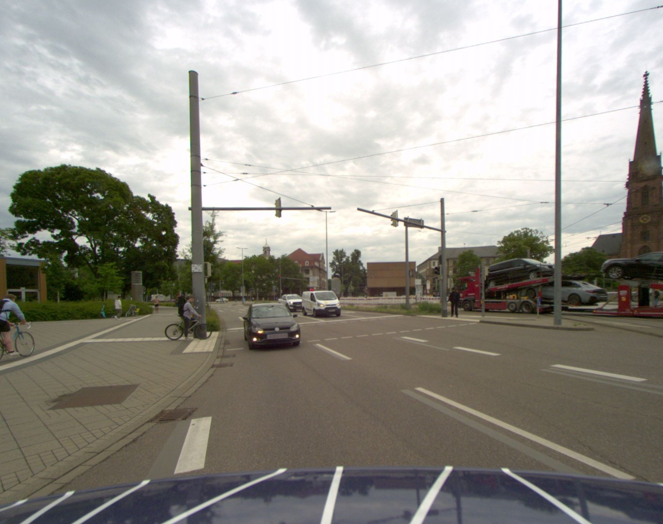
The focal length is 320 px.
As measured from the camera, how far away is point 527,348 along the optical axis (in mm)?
8914

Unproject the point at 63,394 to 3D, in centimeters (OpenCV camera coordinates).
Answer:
(-485, 242, 572)

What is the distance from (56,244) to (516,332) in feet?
181

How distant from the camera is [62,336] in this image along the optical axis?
545 inches

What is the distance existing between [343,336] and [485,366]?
22.5 feet

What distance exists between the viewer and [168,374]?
24.5 ft

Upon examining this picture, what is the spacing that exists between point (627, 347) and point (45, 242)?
62.5m

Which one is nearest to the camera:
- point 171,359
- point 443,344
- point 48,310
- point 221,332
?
point 171,359

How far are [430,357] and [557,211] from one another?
8.77 meters

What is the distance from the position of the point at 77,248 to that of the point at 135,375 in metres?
54.4

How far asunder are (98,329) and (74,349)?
289 inches

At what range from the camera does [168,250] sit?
47.6 metres

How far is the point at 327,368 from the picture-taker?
751 centimetres

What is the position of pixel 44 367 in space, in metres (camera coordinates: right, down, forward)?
(-7.13, 2.65, 7.95)

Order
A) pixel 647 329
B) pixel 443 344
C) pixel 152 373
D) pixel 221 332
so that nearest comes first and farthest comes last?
pixel 152 373 → pixel 443 344 → pixel 647 329 → pixel 221 332

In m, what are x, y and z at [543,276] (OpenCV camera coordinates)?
(14.17, 1.04, 21.17)

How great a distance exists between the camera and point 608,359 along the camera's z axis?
23.2 feet

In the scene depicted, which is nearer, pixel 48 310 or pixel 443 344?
pixel 443 344

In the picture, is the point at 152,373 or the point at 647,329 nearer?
the point at 152,373

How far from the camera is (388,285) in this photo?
198ft

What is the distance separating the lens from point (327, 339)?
12.5 m

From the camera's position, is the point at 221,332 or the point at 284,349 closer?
the point at 284,349

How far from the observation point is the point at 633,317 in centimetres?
1758
